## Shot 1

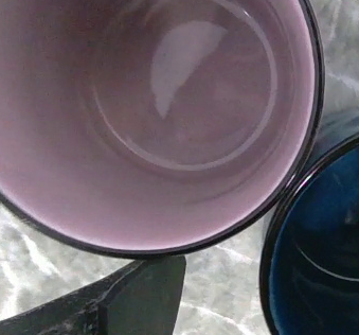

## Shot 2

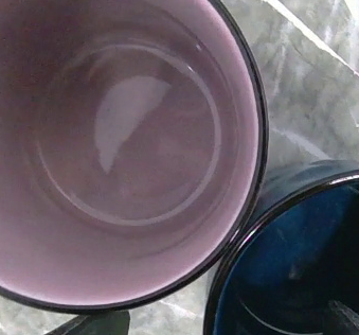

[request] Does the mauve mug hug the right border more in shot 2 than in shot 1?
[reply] No.
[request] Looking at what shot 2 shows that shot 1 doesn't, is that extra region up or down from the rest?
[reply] Up.
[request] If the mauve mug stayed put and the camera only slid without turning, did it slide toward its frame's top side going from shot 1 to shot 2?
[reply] Yes.
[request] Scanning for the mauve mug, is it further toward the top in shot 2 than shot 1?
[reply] No.
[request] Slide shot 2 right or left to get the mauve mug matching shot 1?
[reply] Right.
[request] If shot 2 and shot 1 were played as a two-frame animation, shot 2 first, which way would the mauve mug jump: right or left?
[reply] Right.
